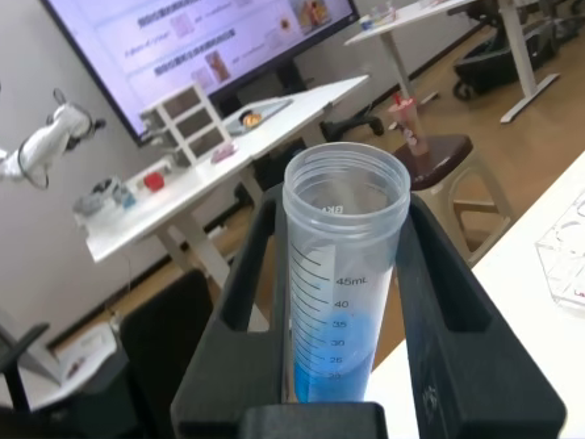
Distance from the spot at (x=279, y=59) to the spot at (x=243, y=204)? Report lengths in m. About 1.10 metres, straight-line.
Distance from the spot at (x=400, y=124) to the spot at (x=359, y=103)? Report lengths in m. About 2.51 metres, straight-line.
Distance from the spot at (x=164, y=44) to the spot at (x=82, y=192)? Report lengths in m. About 1.09 metres, straight-line.
